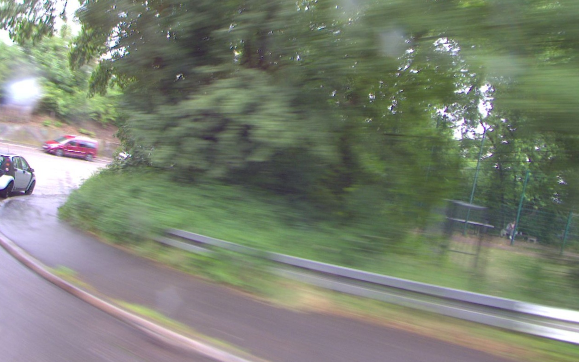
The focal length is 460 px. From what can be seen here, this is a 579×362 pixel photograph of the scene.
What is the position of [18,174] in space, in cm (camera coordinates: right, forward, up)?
(-958, 1512, 21)

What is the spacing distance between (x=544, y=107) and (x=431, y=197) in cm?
497

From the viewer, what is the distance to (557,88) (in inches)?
208

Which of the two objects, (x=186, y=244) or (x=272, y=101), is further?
(x=272, y=101)

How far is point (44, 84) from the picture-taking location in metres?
40.4

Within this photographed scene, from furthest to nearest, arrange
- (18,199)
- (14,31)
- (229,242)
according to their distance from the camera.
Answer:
(18,199) > (14,31) > (229,242)

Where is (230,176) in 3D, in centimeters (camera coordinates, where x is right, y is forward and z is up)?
(-130, 975, 8)

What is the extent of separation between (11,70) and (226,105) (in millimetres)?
40325

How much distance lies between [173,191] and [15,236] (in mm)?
3066

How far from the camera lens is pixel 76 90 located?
1696 inches

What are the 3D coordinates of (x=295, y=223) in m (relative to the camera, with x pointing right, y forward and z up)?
(0.10, 9.03, -0.81)

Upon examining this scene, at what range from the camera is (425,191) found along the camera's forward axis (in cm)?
964

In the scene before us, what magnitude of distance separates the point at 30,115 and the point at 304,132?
3889 centimetres

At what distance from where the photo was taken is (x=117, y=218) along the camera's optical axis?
8.39 m

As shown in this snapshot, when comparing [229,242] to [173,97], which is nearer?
[229,242]

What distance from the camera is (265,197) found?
10.1 meters

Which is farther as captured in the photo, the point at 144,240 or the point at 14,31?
the point at 14,31

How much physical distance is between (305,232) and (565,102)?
13.5 feet

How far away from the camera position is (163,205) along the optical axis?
8.32 meters

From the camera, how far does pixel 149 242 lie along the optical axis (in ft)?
25.5

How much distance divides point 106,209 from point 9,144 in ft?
104

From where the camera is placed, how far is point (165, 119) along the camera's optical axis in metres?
9.11

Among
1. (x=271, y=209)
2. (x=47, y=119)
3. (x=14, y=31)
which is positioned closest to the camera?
(x=271, y=209)
